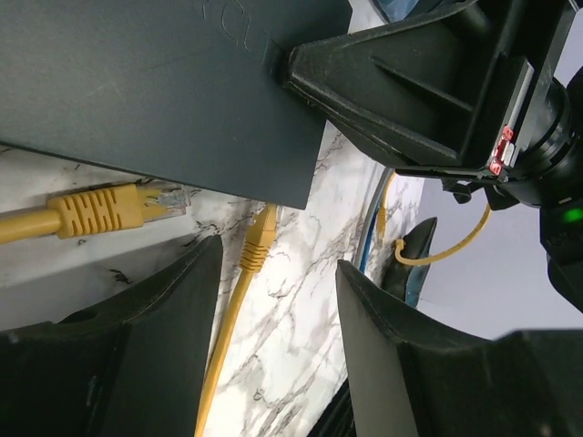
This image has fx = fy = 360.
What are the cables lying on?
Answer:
A white, marble-patterned surface.
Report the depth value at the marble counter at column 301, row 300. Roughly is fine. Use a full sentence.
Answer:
The estimated depth of the marble counter at column 301, row 300 from the camera is 260mm.
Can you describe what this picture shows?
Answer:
A wrist camera looks past two dark gripper fingers at yellow cables with plugs and a flat dark box on a white marble-patterned surface, with more black equipment at the upper right.
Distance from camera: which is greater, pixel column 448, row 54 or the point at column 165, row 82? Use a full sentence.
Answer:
Of pixel column 448, row 54 and the point at column 165, row 82, the one sitting further away is pixel column 448, row 54.
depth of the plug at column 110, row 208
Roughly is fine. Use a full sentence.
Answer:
Looking through the camera, the plug at column 110, row 208 is about 100mm away.
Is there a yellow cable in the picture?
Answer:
Yes, there is a yellow cable in the picture.
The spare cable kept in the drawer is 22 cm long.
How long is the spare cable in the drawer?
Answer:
The spare cable in the drawer is 22 cm long.
